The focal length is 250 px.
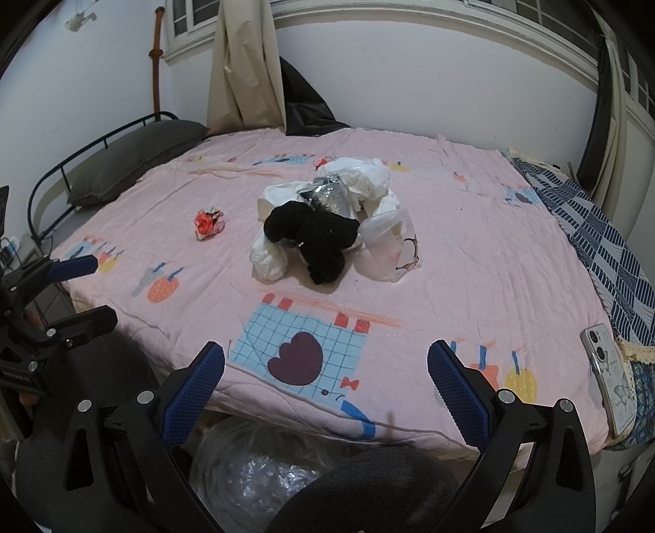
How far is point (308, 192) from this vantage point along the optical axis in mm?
276

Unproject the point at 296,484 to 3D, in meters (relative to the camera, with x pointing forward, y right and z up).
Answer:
(0.345, -0.047, -0.389)

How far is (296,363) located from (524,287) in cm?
29.3

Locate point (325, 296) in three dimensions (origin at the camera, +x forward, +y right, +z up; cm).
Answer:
(26.1, 0.3, -2.3)

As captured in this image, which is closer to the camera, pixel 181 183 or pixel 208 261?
pixel 208 261

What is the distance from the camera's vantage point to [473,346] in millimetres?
205

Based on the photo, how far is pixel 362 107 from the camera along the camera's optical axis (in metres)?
0.804

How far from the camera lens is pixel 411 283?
26.8 cm

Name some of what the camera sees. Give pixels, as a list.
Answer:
- phone [610,386]
- clear plastic bag [254,471]

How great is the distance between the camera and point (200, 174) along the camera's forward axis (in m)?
0.581

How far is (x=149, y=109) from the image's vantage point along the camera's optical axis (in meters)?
0.837

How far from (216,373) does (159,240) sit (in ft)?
1.204

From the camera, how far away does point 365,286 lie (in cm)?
26.9

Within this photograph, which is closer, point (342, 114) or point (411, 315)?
point (411, 315)

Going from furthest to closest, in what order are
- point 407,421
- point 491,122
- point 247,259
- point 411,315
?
1. point 491,122
2. point 247,259
3. point 411,315
4. point 407,421

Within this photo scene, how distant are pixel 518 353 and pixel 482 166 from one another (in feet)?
1.919

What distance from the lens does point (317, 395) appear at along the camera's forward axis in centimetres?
18.5

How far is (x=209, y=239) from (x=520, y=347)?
427 mm
